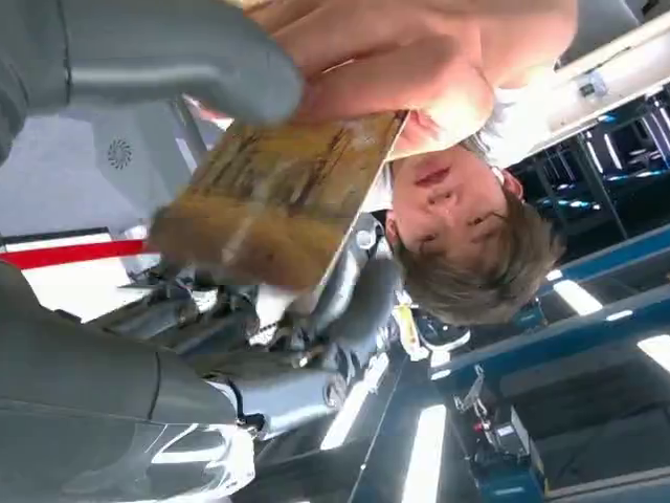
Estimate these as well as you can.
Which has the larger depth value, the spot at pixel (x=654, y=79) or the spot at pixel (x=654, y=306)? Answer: spot at pixel (x=654, y=306)
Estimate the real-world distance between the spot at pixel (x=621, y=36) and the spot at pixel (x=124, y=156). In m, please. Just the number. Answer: 2.2
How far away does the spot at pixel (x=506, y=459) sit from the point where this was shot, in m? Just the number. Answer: 2.0
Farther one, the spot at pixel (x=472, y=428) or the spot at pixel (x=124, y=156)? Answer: spot at pixel (x=472, y=428)
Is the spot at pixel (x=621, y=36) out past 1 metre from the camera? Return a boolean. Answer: true
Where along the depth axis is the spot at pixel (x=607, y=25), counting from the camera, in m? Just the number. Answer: 2.2
